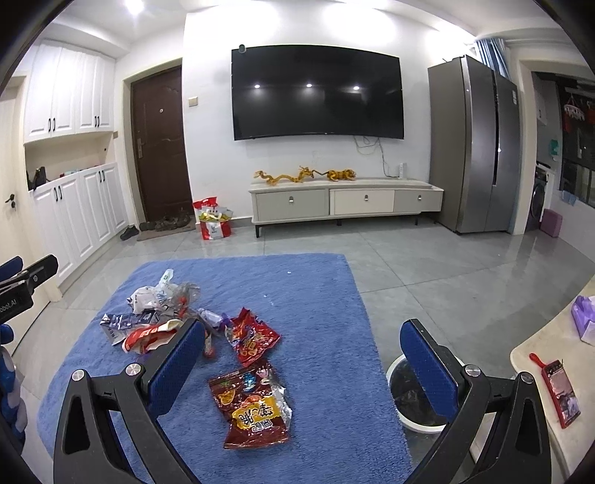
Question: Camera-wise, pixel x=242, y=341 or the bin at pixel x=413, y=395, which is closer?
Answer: pixel x=242, y=341

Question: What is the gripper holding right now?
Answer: Nothing

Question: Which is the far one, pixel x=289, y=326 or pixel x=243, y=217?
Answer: pixel x=243, y=217

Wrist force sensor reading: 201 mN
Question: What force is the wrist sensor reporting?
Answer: The wrist sensor is reporting 201 mN.

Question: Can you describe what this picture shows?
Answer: Two robot grippers are in a bright living room where wrappers and packets lie on a blue mat, with a cabinet, a wall-mounted TV and a tall grey fridge behind.

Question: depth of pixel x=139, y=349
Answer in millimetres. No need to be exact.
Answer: 264

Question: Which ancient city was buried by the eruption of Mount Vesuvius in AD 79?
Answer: Pompeii was buried by that eruption.

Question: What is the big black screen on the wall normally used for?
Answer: It is normally used for watching shows and films.

